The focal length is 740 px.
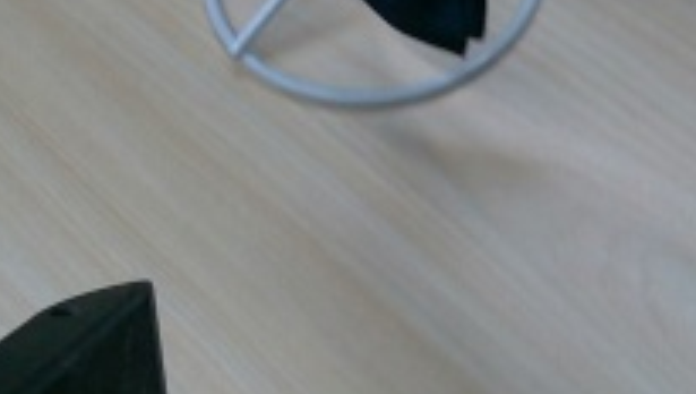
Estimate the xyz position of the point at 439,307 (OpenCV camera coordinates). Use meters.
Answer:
(0.031, 0.036, 0.239)

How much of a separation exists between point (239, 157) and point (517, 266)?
0.108m

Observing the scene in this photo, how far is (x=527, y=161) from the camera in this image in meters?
0.255

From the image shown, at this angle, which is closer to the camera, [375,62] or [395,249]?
[395,249]

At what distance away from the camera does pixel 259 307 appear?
9.90 inches

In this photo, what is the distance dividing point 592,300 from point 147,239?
0.507 ft

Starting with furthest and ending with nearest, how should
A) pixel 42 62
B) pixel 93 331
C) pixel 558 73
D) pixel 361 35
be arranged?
pixel 42 62
pixel 361 35
pixel 558 73
pixel 93 331

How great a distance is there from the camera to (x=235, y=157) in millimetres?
277

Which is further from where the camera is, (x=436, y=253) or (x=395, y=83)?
(x=395, y=83)

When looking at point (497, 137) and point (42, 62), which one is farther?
point (42, 62)

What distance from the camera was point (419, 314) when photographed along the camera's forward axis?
9.43 inches

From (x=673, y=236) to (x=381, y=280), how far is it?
99 millimetres

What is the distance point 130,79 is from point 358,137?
9.3 centimetres

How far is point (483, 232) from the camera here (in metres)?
0.246

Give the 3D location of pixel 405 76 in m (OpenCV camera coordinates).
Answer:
(0.022, -0.044, 0.279)

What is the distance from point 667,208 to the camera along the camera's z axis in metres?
0.237

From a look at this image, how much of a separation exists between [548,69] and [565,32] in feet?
0.059

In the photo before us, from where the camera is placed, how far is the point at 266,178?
0.271 meters

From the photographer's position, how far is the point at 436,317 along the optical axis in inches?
9.37

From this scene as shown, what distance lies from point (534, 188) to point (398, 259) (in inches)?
2.08

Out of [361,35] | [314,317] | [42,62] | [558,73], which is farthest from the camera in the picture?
[42,62]

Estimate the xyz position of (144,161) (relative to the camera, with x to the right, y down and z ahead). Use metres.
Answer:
(-0.072, -0.012, 0.284)

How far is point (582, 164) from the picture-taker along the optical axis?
9.86 inches
